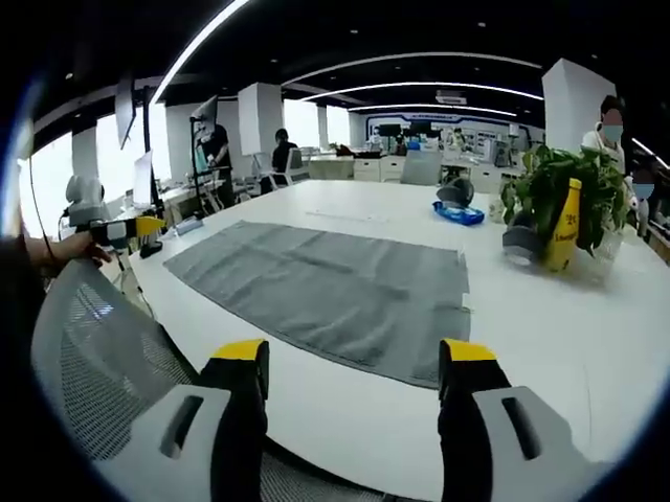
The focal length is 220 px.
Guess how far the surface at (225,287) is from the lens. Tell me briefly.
Depth: 36.9 centimetres.
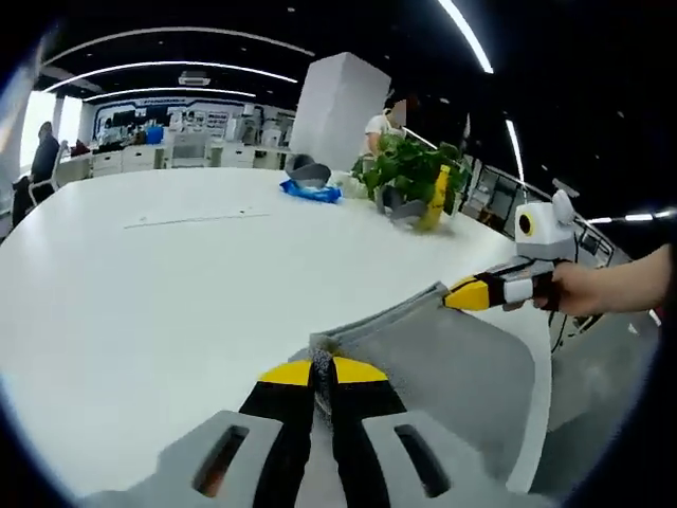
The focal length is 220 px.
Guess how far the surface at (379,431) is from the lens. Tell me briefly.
Depth: 4.9 centimetres.
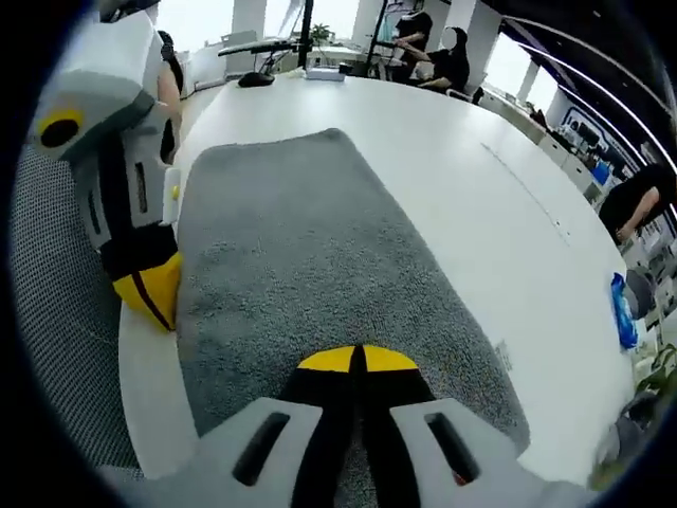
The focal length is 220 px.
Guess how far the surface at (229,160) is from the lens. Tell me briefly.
Depth: 19.4 centimetres.
